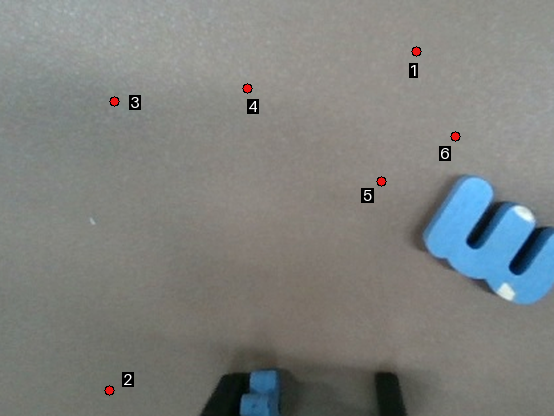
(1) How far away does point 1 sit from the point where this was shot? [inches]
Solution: 5.3
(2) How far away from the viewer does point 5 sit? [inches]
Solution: 5.6
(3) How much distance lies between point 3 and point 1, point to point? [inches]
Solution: 3.3
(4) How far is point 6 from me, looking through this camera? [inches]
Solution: 5.4
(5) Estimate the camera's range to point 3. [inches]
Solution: 5.9
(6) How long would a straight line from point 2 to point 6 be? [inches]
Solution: 5.1
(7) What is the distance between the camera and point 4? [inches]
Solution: 5.7
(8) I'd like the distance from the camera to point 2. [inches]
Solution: 6.4
